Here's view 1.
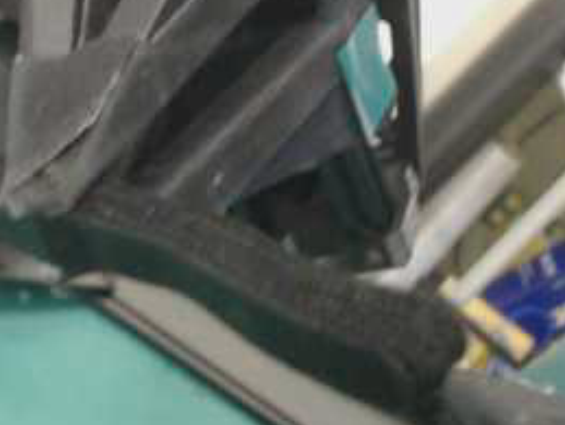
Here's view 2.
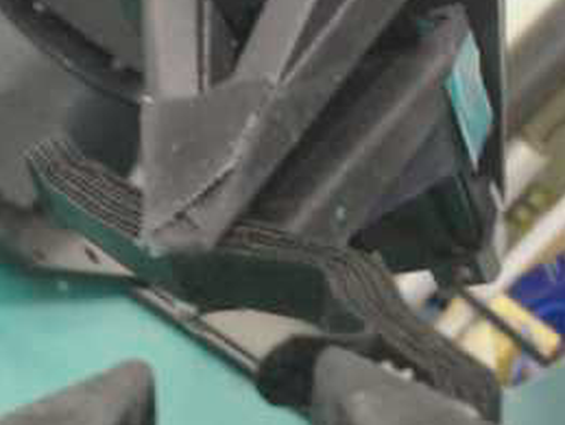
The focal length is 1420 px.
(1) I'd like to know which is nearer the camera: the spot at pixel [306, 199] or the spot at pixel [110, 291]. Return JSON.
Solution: {"value": "spot at pixel [306, 199]"}
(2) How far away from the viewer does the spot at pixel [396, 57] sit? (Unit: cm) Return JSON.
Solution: {"value_cm": 22}
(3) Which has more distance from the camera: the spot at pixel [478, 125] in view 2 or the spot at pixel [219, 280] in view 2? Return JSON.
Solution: {"value": "spot at pixel [478, 125] in view 2"}
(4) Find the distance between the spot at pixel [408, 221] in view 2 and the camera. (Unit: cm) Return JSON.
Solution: {"value_cm": 26}
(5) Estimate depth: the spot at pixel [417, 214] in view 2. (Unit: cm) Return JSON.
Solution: {"value_cm": 26}
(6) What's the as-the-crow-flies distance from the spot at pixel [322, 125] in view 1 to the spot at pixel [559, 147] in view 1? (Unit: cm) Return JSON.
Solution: {"value_cm": 360}
